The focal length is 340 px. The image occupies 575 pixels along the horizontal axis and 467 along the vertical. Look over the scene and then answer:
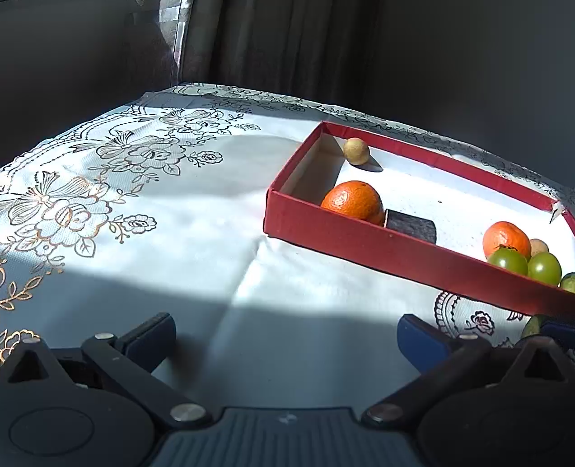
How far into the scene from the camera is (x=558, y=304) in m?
0.18

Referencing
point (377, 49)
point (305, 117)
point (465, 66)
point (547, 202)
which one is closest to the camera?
point (547, 202)

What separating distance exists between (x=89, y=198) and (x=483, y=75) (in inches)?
50.78

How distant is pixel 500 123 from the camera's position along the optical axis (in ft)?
3.41

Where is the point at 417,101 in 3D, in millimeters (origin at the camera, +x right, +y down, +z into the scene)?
(497, -505, 1148)

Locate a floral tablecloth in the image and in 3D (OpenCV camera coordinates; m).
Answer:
[115,218], at (-0.121, -0.010, 0.214)

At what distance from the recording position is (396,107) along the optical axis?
3.923 ft

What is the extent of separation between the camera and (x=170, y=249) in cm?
20.0

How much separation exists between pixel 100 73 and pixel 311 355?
2.409ft

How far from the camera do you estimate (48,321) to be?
137 mm

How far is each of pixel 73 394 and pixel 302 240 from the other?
176mm

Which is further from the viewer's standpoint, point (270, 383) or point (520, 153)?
point (520, 153)

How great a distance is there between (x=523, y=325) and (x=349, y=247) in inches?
5.65

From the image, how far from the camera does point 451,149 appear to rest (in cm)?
49.9

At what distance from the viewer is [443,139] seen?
539mm

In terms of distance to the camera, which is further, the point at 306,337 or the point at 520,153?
the point at 520,153

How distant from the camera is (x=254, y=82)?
2.403 feet

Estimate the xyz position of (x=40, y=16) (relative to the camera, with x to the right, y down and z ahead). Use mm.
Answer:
(-495, -438, 428)

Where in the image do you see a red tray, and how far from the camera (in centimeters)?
[410,251], 19.9 centimeters
